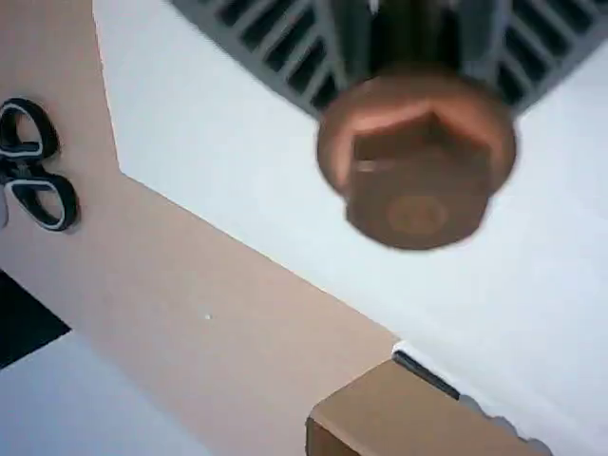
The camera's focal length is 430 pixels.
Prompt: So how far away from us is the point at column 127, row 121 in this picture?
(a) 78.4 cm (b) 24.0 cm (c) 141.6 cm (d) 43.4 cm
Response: b

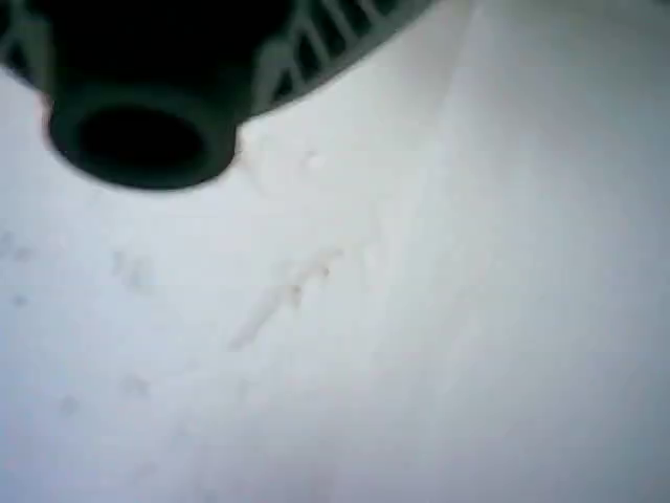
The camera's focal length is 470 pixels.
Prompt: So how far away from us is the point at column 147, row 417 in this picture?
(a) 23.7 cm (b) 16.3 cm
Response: a

